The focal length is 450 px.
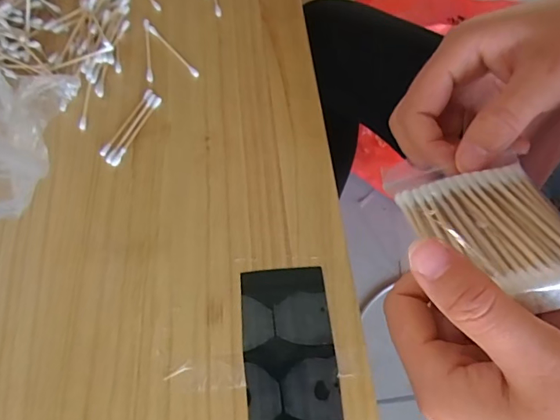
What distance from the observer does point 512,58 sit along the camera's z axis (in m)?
0.211

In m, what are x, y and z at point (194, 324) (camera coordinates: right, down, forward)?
(-0.059, 0.079, 0.308)

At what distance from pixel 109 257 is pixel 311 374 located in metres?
0.166

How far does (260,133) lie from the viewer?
1.239ft

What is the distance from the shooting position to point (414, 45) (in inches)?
18.42

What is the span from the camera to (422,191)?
21.0 cm

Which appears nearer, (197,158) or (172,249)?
(172,249)

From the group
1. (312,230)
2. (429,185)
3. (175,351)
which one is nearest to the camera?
(429,185)

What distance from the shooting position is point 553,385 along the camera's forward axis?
137 millimetres

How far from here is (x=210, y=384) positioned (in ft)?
0.960

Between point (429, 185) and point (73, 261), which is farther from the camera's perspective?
point (73, 261)

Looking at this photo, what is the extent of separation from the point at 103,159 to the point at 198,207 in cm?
8.9

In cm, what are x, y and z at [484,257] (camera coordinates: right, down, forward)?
(7.9, 1.8, 17.1)

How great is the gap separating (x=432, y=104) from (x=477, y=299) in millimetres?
115

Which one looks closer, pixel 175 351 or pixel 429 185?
pixel 429 185

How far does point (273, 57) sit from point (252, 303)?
0.229 m

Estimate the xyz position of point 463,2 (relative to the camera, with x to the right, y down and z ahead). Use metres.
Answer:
(0.329, -0.373, 0.799)

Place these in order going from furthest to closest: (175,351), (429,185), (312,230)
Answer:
(312,230)
(175,351)
(429,185)

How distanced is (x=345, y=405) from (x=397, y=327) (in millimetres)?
130

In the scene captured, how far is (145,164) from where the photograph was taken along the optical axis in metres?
0.357

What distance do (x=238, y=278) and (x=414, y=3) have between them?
724 millimetres

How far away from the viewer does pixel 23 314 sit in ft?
1.011

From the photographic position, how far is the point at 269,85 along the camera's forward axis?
0.397 metres
